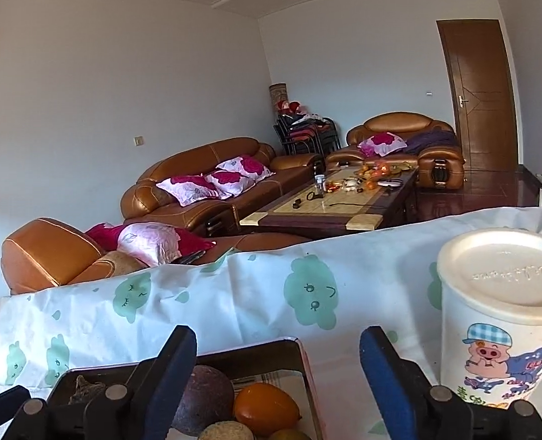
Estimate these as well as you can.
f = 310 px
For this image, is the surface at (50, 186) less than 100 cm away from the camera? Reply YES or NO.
NO
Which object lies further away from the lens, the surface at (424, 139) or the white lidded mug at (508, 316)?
the surface at (424, 139)
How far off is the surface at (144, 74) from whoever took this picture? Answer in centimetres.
274.8 cm
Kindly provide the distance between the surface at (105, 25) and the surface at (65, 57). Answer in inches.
22.9 in
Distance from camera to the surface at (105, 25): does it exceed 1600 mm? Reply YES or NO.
YES
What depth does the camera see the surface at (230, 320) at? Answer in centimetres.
24.8 cm
